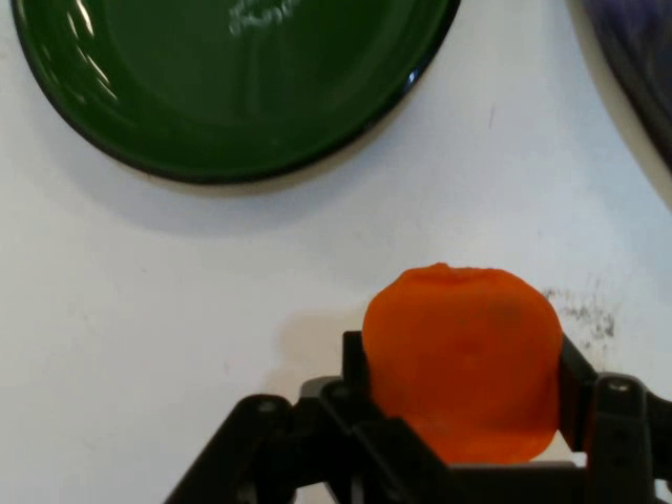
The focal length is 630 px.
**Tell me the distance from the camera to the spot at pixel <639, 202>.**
Roughly 28.1 cm.

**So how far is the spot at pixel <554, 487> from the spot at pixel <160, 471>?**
Roughly 26.0 cm.

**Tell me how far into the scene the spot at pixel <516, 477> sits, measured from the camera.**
Roughly 10.7 cm.

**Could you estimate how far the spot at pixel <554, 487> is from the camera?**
Roughly 10.4 cm.

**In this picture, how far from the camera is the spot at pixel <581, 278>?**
Roughly 28.5 cm.

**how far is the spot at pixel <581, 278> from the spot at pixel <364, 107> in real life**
Roughly 12.3 cm.

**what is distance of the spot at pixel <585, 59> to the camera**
Roughly 28.8 cm.

